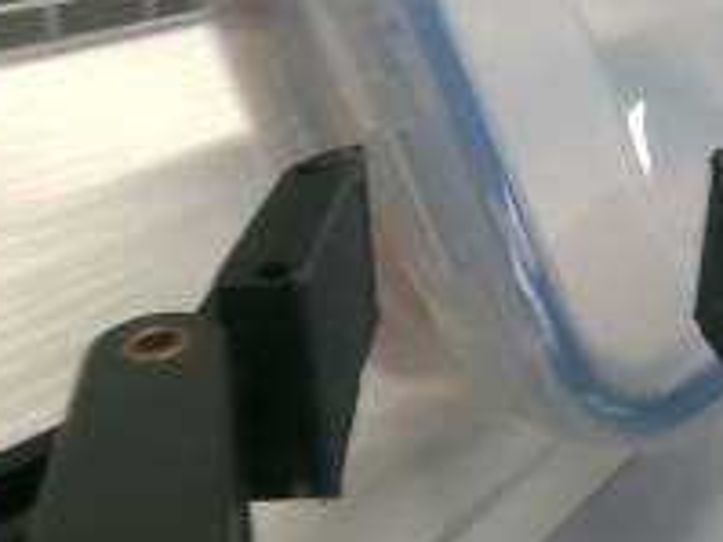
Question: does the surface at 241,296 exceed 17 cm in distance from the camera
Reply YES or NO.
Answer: NO

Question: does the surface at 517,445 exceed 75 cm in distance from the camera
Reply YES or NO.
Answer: NO

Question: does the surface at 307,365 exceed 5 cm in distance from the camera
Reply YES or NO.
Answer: YES

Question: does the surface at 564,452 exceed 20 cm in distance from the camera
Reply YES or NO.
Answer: YES

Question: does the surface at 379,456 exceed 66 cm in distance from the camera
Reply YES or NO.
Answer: NO

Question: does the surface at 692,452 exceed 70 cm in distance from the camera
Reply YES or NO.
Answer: NO

